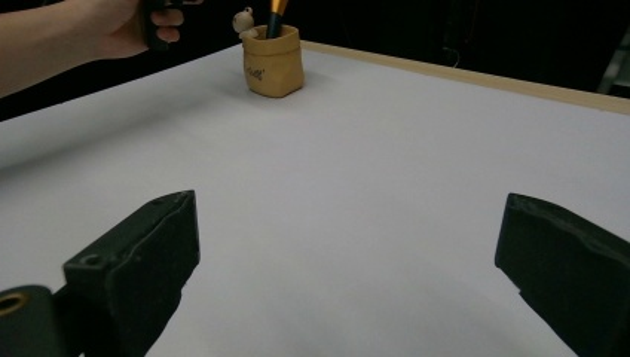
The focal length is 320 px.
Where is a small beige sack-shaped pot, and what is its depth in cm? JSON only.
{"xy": [272, 55], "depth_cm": 40.1}
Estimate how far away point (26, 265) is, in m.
0.240
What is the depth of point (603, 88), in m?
1.382
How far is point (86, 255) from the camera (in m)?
0.058
